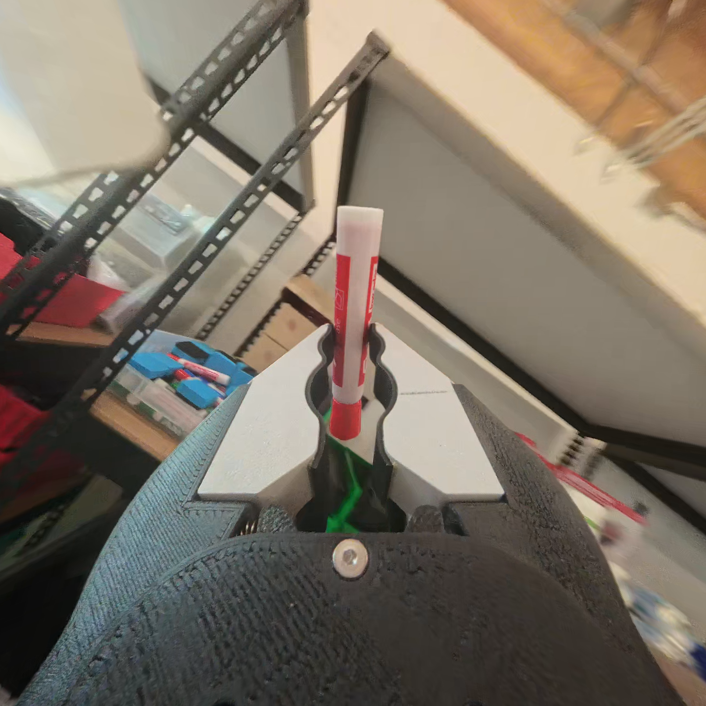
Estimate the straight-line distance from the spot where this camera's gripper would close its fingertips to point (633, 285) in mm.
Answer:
570

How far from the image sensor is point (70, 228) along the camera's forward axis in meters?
0.40

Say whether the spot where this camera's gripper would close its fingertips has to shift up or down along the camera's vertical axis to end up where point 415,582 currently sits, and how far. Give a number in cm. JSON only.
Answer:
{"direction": "down", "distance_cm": 5.0}

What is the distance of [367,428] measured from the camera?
0.76 m

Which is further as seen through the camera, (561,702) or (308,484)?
(308,484)

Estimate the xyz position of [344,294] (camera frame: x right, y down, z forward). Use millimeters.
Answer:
(-4, -25, 128)

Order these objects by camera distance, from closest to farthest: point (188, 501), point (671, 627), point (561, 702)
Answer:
point (561, 702) < point (188, 501) < point (671, 627)

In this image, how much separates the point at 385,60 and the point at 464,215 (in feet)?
0.97

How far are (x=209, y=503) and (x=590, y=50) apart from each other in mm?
2056

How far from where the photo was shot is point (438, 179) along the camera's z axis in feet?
1.89

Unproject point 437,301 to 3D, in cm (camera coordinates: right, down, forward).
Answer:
(30.4, -18.7, 107.2)

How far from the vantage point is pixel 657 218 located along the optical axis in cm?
130.3

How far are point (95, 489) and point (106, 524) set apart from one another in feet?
0.94

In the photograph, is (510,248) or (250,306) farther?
(250,306)

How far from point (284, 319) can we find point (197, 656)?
2.595ft

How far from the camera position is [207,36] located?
61.6cm

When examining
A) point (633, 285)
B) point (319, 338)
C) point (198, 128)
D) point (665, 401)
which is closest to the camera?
point (319, 338)

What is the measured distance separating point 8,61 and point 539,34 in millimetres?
1881

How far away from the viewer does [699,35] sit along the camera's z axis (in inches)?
50.24

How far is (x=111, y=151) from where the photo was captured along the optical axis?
13.6 cm

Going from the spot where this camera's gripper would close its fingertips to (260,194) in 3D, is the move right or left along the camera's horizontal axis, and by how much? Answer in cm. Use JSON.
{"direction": "left", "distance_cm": 13.0}

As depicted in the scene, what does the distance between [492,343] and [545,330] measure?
28.8 cm

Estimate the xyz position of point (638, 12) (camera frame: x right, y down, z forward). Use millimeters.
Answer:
(1237, -1475, 1282)

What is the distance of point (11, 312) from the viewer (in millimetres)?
384

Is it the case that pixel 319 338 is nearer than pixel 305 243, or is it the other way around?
pixel 319 338

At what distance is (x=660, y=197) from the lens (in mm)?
1266

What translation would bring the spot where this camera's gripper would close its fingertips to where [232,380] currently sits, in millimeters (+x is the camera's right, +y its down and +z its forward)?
(-235, 67, 428)
